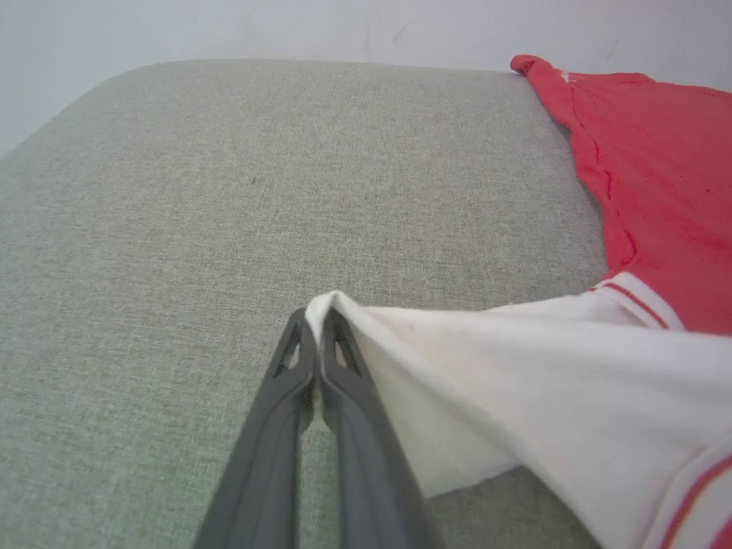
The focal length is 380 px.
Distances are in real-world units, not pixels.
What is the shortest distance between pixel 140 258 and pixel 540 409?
16.3cm

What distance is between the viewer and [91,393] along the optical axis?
0.121 meters

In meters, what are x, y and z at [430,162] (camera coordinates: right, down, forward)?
(0.034, -0.060, 0.203)

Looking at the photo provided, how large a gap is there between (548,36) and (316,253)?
417mm

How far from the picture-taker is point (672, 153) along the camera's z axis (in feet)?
0.674

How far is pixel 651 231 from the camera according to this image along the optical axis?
0.162 meters

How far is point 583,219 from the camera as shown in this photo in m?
0.173

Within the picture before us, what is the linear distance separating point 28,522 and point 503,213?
0.670 feet

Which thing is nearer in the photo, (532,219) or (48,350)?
(48,350)

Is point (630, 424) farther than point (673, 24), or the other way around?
point (673, 24)

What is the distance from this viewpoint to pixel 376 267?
154mm

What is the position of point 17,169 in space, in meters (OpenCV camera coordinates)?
(-0.223, -0.067, 0.213)

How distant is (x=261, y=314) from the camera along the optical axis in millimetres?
140

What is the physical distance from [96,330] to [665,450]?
191 millimetres

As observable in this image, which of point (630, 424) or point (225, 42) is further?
point (225, 42)

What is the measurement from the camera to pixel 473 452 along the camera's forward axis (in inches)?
4.30

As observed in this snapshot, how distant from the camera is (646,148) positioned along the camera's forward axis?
20.8 cm
